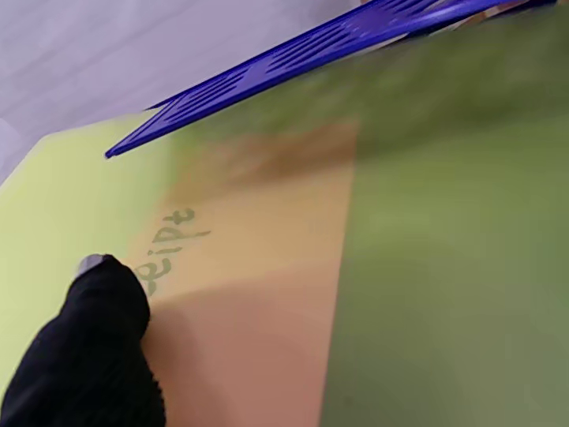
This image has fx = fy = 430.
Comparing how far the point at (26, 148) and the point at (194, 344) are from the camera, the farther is the point at (26, 148).
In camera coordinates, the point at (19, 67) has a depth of 0.483 m.
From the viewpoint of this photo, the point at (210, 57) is 0.524 m away.
